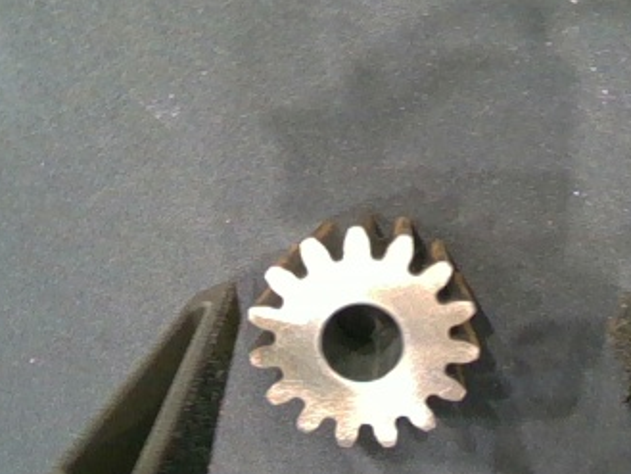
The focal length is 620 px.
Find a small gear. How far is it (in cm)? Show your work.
Location: (374, 338)
Edges: (358, 226), (367, 425)
Span in pixels = √((367 − 358)² + (425 − 226)²) = 199 px
Real span ≈ 3.7 cm
Depth = focal length × real span / span in pixels = 620 × 3.7 / 199 = 11.5 cm
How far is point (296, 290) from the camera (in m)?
0.109
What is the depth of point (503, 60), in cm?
12.1
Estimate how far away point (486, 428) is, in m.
0.145
